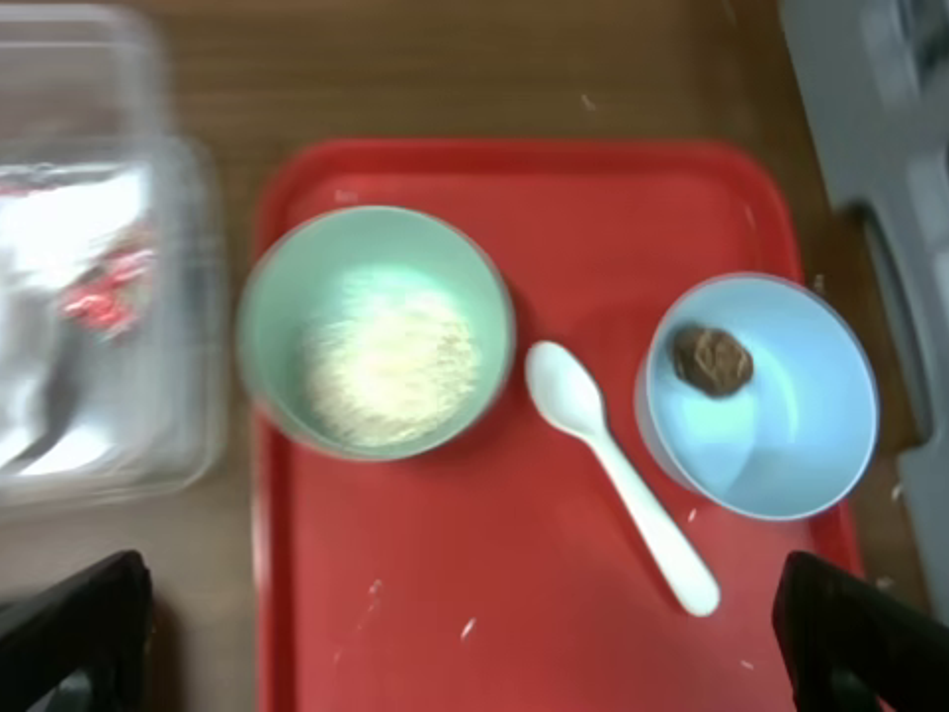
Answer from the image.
- The green bowl at column 356, row 240: nearer than 50 cm to the end effector's fingertips? Answer yes or no.
- Yes
